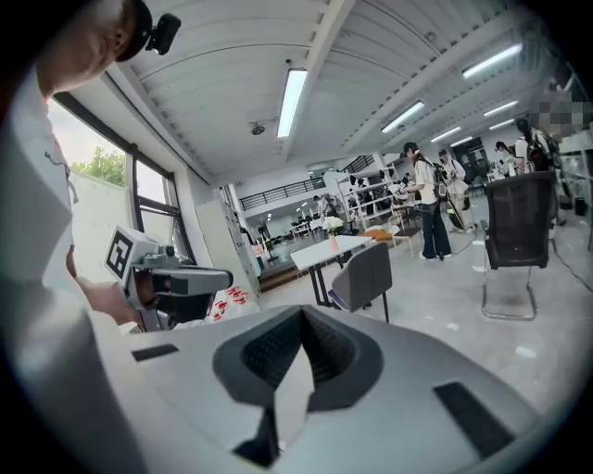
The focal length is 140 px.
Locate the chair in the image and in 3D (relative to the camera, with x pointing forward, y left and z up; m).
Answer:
(365, 274), at (0.766, -0.371, -0.233)

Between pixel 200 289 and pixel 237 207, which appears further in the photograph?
pixel 237 207

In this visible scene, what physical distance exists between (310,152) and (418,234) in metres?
3.417

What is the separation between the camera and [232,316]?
4.116ft

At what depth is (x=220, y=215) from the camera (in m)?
1.923

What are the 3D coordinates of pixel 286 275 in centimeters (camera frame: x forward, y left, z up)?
(298.4, 34.7, -88.8)

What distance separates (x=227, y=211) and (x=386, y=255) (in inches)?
92.57

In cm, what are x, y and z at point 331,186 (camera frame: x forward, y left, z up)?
(482.0, -103.2, 175.5)

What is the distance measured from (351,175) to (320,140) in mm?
1188

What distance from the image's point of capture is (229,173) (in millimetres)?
3027

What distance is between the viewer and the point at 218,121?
1517 mm

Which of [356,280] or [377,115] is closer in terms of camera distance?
[356,280]

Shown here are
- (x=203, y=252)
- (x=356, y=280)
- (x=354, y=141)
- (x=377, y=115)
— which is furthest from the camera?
(x=354, y=141)

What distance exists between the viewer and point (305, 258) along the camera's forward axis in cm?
128.0

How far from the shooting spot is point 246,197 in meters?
4.160

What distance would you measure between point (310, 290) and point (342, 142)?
392.1 centimetres

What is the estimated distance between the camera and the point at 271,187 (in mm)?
4323

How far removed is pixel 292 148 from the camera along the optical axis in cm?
308.8
